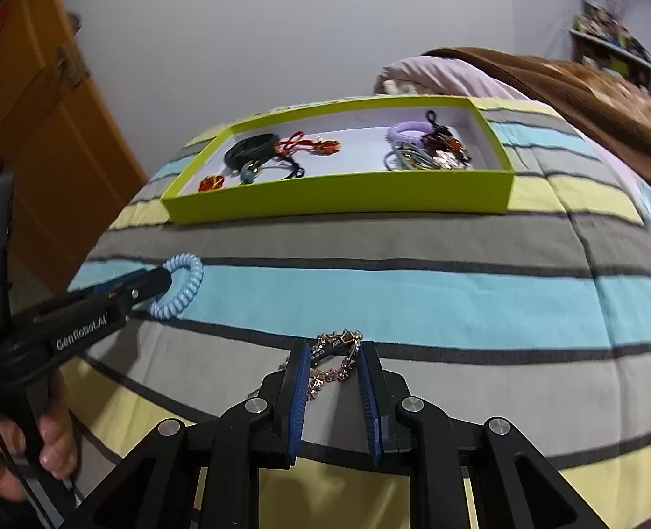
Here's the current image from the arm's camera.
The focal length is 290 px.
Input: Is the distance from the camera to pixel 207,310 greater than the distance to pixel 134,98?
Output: no
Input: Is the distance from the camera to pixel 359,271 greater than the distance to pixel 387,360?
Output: yes
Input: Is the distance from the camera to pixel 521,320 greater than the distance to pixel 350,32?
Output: no
